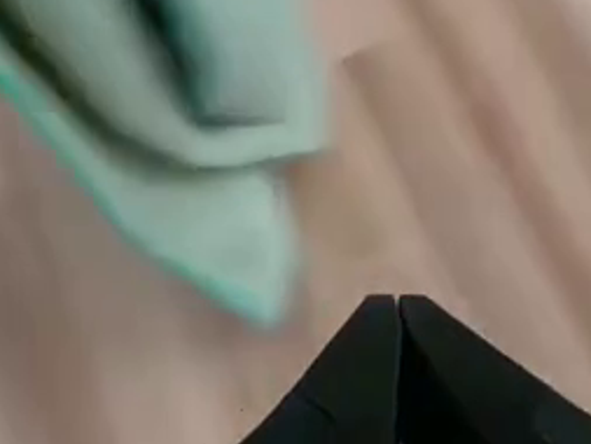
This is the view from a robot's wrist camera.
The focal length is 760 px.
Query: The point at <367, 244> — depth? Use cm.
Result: 36.5 cm from the camera.
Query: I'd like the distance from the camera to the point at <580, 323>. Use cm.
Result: About 34.3 cm.
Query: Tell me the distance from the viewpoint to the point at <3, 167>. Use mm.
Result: I'd say 399 mm.
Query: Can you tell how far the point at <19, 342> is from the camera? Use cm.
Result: Its depth is about 37.9 cm.
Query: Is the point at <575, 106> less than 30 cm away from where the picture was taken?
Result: No.
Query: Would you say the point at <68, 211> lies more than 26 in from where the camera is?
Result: No.
